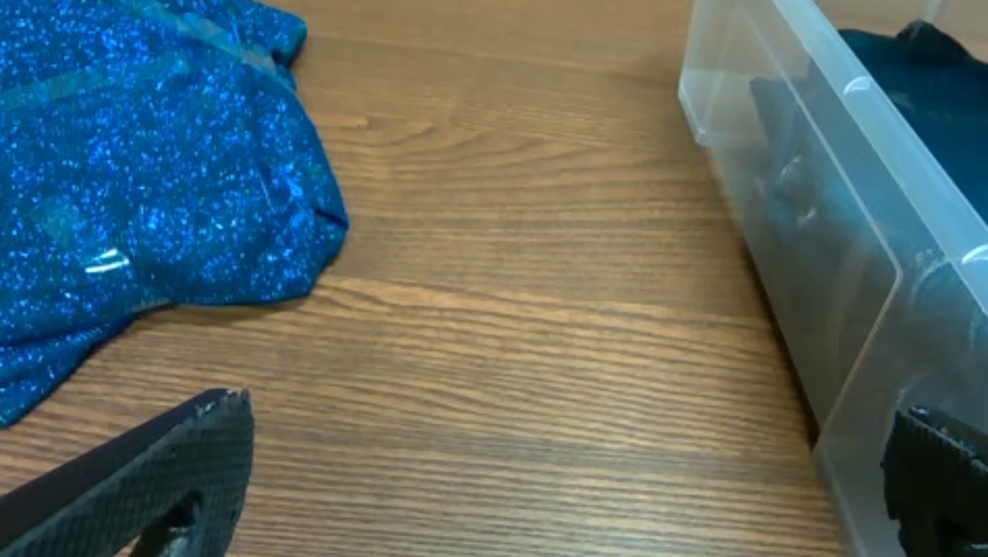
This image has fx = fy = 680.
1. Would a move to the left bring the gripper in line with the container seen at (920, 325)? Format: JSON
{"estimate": false}
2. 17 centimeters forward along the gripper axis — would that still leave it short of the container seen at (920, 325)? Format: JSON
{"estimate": false}
